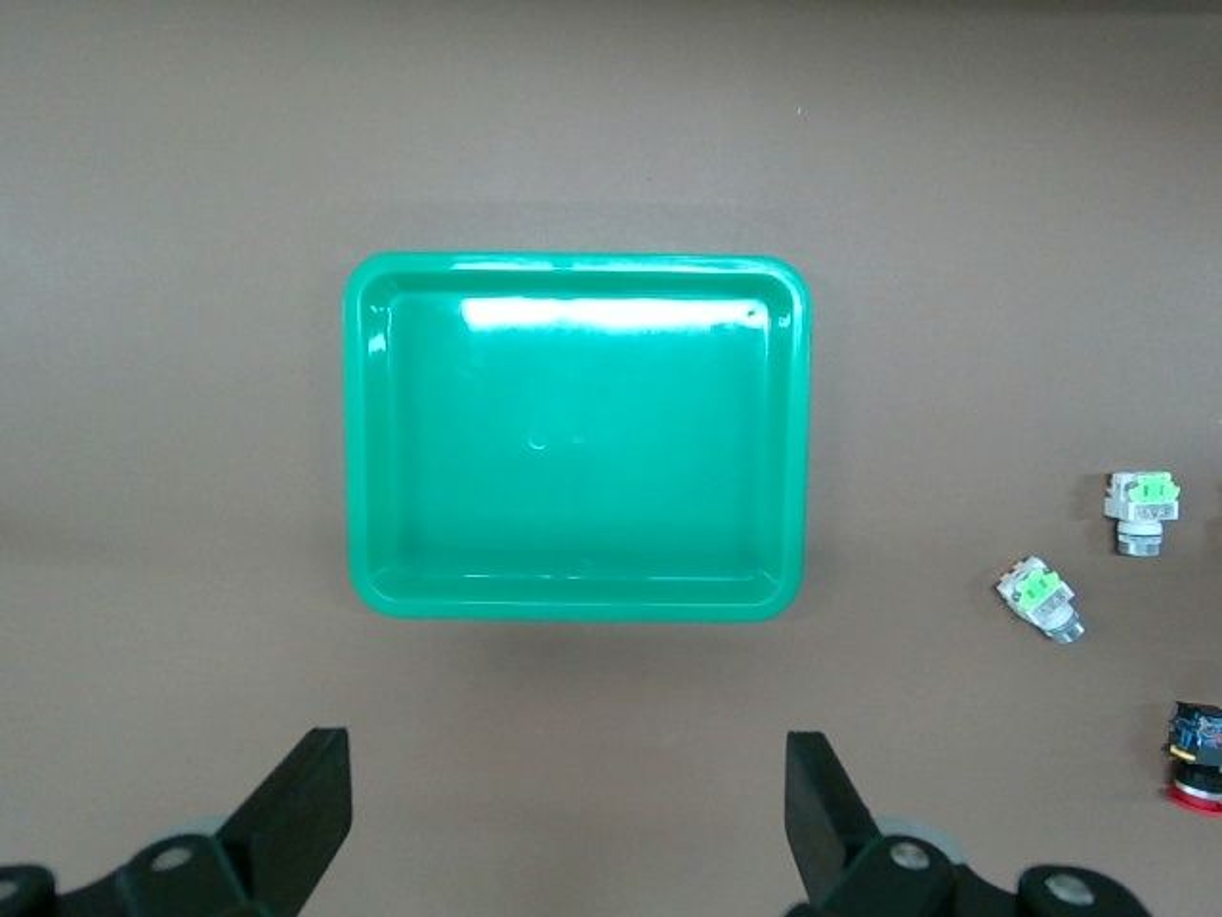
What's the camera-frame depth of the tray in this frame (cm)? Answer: Roughly 55.8 cm
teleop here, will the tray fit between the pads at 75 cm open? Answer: Yes
